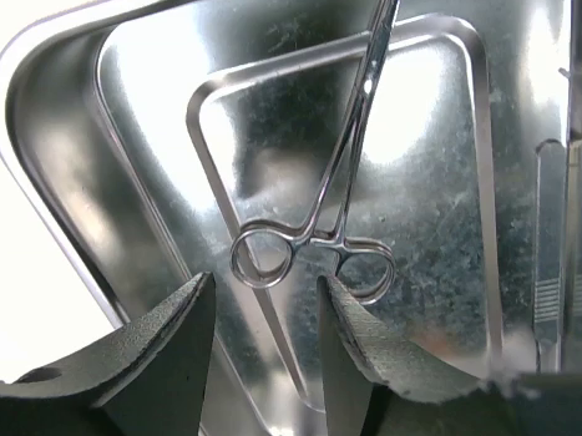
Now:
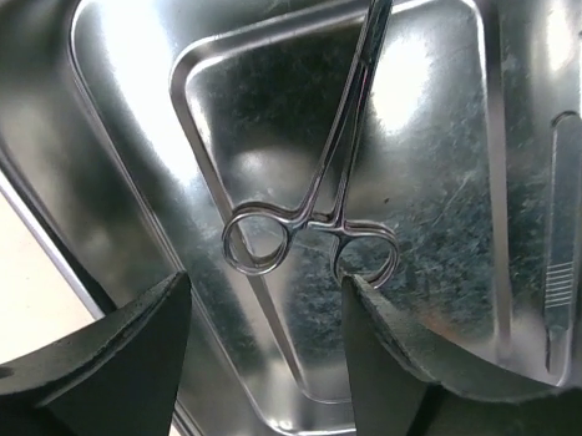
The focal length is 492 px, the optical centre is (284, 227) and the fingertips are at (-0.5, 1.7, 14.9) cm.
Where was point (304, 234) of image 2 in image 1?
[307, 250]
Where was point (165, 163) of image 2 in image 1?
[177, 183]
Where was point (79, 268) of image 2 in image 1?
[101, 280]
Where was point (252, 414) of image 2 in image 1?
[255, 422]
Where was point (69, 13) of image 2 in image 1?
[94, 53]
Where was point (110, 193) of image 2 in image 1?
[129, 210]
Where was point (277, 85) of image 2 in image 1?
[283, 113]
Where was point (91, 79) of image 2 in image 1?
[113, 107]
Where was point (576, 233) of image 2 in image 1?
[561, 252]
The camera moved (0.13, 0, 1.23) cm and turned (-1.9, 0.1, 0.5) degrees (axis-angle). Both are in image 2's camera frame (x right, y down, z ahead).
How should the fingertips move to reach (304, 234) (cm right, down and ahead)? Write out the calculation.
In image 1: (307, 250)
Lens distortion: small
Corrected for the turn = (307, 250) rotated by (1.9, -0.1, -0.5) degrees = (306, 233)
Disparity in x = 306 - 304 = 2 px, too small to triangulate
Depth ~ 17.1 cm
Right of the camera = (x - centre x) * depth / focal length = (304 - 284) * 17.1 / 492 = 0.7 cm
Down from the camera = (y - centre y) * depth / focal length = (234 - 227) * 17.1 / 492 = 0.2 cm
Offset = (right, down, depth) - fingertips = (0.7, 0.2, 17.1) - (-0.5, 1.7, 14.9) = (1.2, -1.5, 2.2) cm
If I closed now, would that point be between the fingertips? no
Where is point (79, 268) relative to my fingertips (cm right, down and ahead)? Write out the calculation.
In image 1: (101, 280)
Lens distortion: small
Corrected for the turn = (101, 280) rotated by (1.9, -0.1, -0.5) degrees = (101, 265)
Disparity in x = 101 - 79 = 22 px
Pixels from centre = 101 - 284 = -183 px
Depth = (focal length * move right - pixels from centre * move ahead) / disparity = (492 * 0.13 - (-183) * 1.23) / 22 = (63.96 - (-225.09)) / 22 = 289.05 / 22 = 13.1 cm
Right of the camera = (x - centre x) * depth / focal length = (79 - 284) * 13.1 / 492 = -5.5 cm
Down from the camera = (y - centre y) * depth / focal length = (268 - 227) * 13.1 / 492 = 1.1 cm
Offset = (right, down, depth) - fingertips = (-5.5, 1.1, 13.1) - (-0.5, 1.7, 14.9) = (-5.0, -0.6, -1.8) cm
If I closed now, would that point be between the fingertips? no
